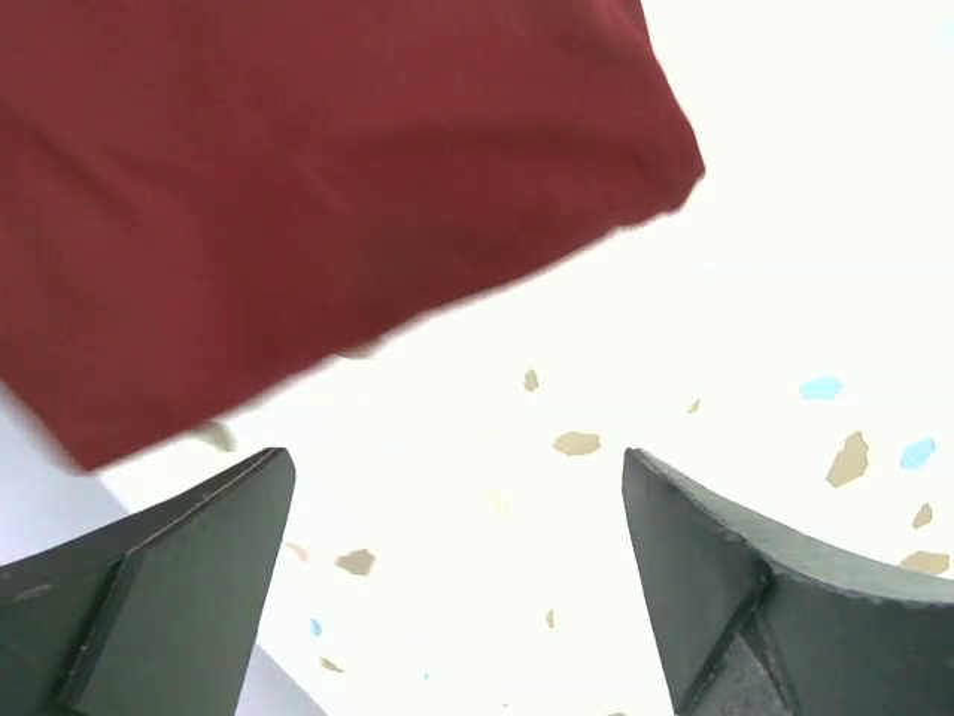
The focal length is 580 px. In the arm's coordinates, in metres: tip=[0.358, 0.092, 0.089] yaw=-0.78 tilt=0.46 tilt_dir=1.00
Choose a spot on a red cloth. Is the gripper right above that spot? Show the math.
Red cloth: pixel (246, 185)
Going straight down, the gripper lands at: (482, 352)
Gap right in the picture ~ -0.080 m
Gap up in the picture ~ 0.059 m
Picture right, in the arm's axes = (cos(yaw), sin(yaw)) = (cos(-0.78), sin(-0.78)) = (0.711, -0.703)
Picture up, in the arm's axes = (-sin(yaw), cos(yaw)) = (0.703, 0.711)
Move = gap right * picture right + gap up * picture up = -0.080 * (0.711, -0.703) + 0.059 * (0.703, 0.711) = (-0.015, 0.098) m
New position = tip + move = (0.358, 0.092) + (-0.015, 0.098) = (0.343, 0.190) m
Length of the move = sqrt((-0.015)**2 + 0.098**2) = 0.099 m
Lined up (within 0.02 m)? 0.099 >= 0.02, so no
